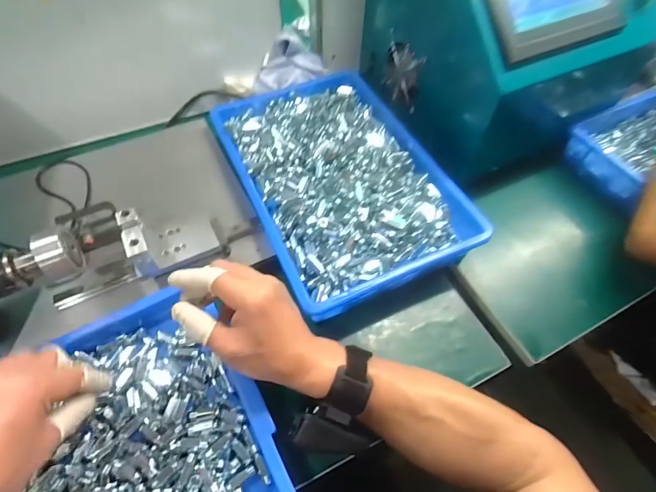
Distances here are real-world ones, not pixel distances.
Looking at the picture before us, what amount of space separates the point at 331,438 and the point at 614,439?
29.51 inches

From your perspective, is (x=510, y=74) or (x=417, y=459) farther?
(x=510, y=74)

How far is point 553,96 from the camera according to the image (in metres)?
0.605

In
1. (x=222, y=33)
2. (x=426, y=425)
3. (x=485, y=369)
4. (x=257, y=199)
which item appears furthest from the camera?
(x=222, y=33)

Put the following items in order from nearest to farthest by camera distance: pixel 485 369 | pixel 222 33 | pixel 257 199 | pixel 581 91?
1. pixel 485 369
2. pixel 257 199
3. pixel 222 33
4. pixel 581 91

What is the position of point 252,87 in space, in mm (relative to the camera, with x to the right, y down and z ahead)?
(-125, -262, 621)

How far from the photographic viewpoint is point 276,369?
0.324 meters

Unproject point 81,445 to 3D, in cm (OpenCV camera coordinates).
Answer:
(-23.4, 19.0, 35.7)

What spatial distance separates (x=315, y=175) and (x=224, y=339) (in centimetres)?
25.3

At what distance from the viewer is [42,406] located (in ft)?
0.864

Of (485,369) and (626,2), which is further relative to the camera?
(626,2)

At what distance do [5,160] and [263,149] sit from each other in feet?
1.208

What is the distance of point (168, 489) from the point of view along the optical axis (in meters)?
0.333

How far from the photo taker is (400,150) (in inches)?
20.81

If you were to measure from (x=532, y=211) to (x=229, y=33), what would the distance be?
0.533 meters

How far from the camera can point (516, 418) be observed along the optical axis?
343 millimetres

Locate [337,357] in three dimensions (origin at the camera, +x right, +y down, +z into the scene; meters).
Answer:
(0.009, 0.103, 0.348)

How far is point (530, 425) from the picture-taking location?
0.340m

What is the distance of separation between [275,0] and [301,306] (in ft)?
1.510

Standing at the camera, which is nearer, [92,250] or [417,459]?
[417,459]

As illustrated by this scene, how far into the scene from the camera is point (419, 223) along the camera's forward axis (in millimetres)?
465

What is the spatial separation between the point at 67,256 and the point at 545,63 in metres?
0.564

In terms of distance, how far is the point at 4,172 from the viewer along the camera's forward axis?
52.9 cm
